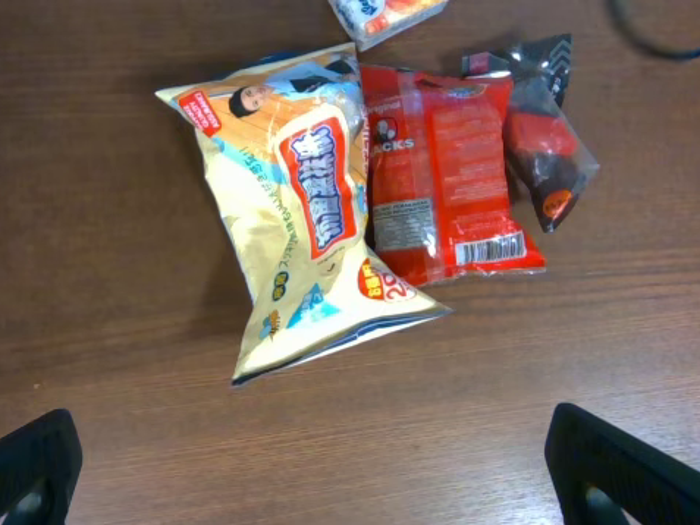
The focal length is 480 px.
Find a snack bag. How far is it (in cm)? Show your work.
Position in the image: (278, 116)
Opposite edges: (266, 64), (341, 347)
Span in pixels = √((341 - 266)² + (347 - 64)²) = 293 px
Physical span ≈ 18.2 cm
Distance = focal length · physical span / span in pixels = 480 · 18.2 / 293 = 29.8 cm
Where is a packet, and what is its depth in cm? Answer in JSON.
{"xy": [552, 160], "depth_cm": 32.9}
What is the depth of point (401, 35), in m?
0.355
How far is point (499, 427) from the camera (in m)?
0.337
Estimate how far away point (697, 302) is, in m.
0.362
